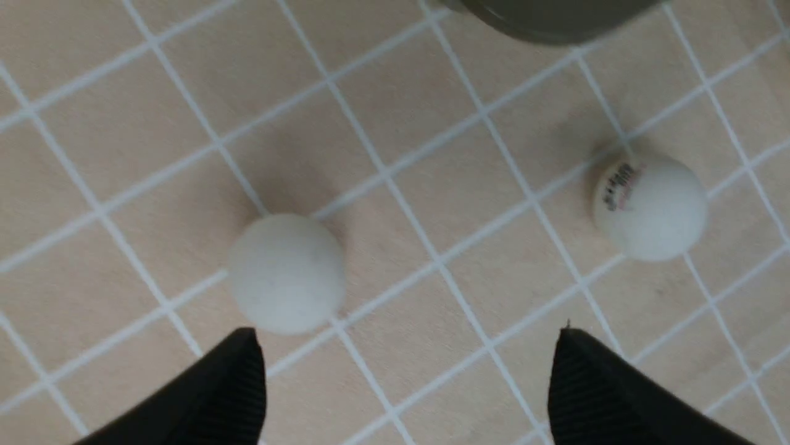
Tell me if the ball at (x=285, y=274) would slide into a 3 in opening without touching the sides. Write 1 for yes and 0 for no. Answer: 1
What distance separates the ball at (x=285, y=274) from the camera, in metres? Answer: 0.173 m
